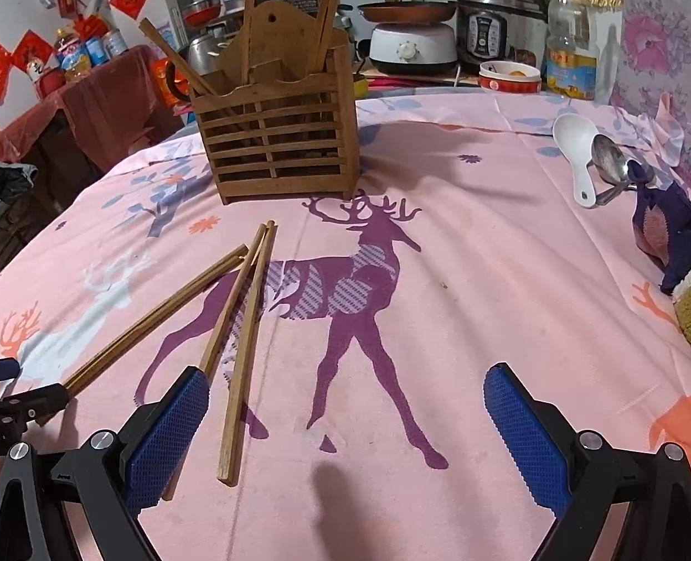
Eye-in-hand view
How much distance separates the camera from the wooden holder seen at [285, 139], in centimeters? 29 cm
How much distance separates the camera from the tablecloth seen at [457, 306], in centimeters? 19 cm
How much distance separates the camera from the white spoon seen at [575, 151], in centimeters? 32 cm
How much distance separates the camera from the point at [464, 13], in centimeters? 60 cm
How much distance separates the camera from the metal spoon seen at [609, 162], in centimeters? 28 cm
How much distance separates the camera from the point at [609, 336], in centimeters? 15 cm
